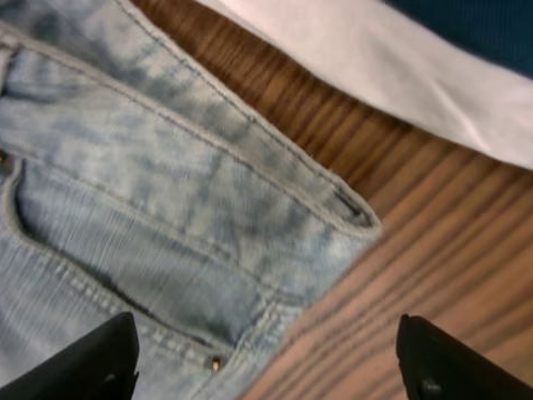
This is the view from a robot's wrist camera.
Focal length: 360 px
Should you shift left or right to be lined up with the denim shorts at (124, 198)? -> Left.
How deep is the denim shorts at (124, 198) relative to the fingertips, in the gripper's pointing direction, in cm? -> Approx. 4.1 centimetres.
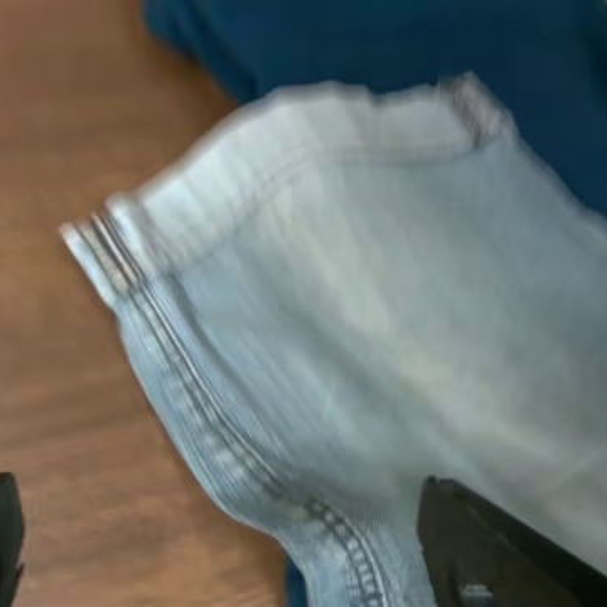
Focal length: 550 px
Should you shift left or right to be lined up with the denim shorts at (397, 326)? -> Right.
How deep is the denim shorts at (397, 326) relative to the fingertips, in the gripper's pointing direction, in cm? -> Approx. 9.5 centimetres.
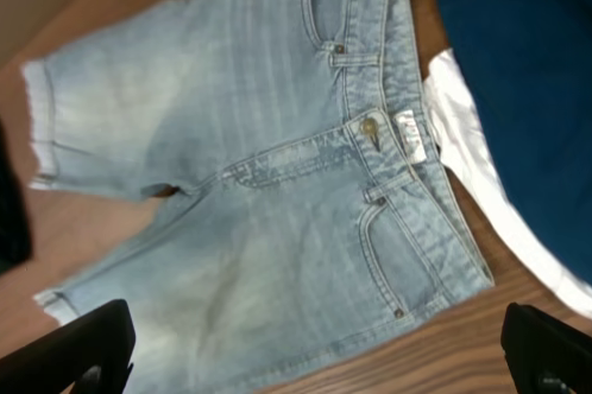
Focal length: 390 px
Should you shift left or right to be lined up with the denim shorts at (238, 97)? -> Left.
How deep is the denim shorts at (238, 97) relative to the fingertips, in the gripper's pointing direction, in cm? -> Approx. 37.2 centimetres.
